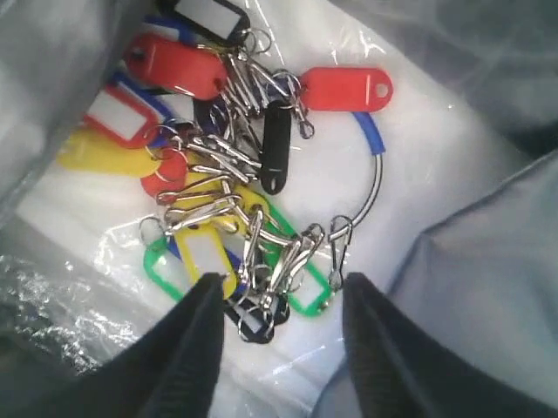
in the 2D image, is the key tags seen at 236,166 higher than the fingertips Yes.
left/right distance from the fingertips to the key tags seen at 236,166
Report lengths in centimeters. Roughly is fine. I'd say 2 centimeters left.
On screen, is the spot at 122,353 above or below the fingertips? The spot at 122,353 appears below the fingertips in the photo.
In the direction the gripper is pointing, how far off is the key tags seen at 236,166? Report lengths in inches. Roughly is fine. 4 inches or so.
